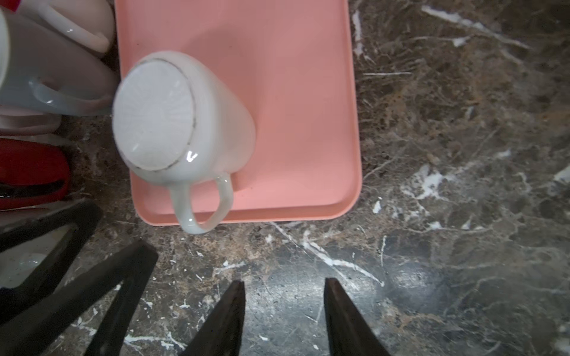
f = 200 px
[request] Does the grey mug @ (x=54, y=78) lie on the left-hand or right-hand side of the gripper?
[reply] left
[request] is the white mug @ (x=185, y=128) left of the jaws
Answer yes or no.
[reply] Yes.
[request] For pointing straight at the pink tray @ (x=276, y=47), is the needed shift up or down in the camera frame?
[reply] up
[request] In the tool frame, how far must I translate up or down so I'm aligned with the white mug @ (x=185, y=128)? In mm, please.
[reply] up 55
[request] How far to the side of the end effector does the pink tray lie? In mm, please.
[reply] left 6
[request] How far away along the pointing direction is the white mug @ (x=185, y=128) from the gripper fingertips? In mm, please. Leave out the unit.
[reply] 70
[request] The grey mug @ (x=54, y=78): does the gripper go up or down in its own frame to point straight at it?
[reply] up
